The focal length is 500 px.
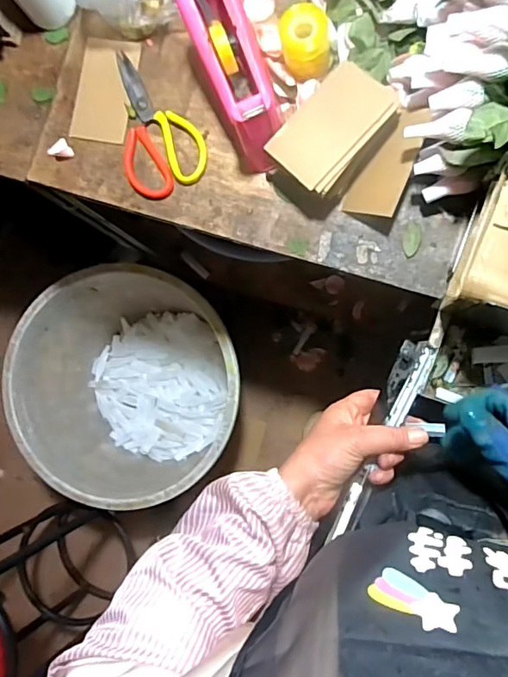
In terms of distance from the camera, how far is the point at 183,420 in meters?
1.372

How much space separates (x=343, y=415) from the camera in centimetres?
44.2

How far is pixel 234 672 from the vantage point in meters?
0.266

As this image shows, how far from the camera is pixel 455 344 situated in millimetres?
605

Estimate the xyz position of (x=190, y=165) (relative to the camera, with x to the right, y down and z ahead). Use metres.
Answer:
(-0.081, -0.226, 0.685)

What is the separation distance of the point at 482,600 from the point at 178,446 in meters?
1.170

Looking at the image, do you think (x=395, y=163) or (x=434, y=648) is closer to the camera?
(x=434, y=648)

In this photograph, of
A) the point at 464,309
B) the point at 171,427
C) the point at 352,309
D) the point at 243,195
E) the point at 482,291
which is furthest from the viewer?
the point at 171,427

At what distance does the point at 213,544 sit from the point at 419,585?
183 mm

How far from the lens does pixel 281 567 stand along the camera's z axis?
1.275 ft

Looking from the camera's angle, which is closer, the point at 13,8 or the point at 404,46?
the point at 404,46

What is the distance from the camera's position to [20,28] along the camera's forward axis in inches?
29.16

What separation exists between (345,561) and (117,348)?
4.018ft

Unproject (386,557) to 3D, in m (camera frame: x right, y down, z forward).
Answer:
(0.082, 0.135, 0.292)

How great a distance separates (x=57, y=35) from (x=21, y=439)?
0.818 m

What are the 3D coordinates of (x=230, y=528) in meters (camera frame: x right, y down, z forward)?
(-0.018, 0.157, 0.402)

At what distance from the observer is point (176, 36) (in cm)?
71.0

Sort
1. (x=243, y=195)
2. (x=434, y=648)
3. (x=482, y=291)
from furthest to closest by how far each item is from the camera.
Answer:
(x=243, y=195), (x=482, y=291), (x=434, y=648)

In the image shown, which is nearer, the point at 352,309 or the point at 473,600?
the point at 473,600

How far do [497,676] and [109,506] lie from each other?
1033mm

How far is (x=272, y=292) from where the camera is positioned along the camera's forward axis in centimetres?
118.3

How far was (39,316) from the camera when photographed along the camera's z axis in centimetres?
120.2

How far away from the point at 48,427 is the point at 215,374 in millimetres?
446
